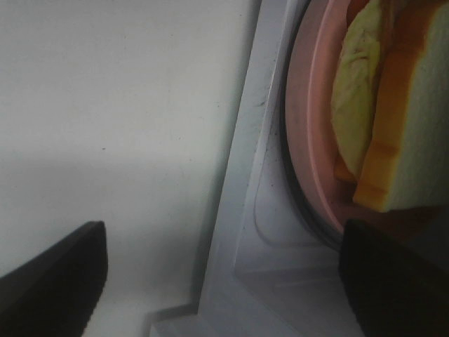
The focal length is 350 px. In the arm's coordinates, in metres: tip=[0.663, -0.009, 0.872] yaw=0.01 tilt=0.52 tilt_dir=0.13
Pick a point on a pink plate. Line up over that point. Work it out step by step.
Pink plate: at (311, 175)
Spot straight below the gripper: (124, 152)
Error right in the image ≈ 0.077 m
Error up in the image ≈ -0.002 m
Image right, in the arm's axes = (cos(yaw), sin(yaw)) = (cos(0.01), sin(0.01)) = (1.000, 0.010)
Image up, in the arm's axes = (-sin(yaw), cos(yaw)) = (-0.010, 1.000)
Move = error right × image right + error up × image up = 0.077 × (1.000, 0.010) + (-0.002) × (-0.010, 1.000) = (0.077, -0.001) m
Goal = tip + move = (0.663, -0.009) + (0.077, -0.001) = (0.740, -0.010) m
Length of the move = √(0.077² + (-0.001)²) = 0.077 m
Lined up before moving (within 0.02 m)? 0.077 ≥ 0.02, so no
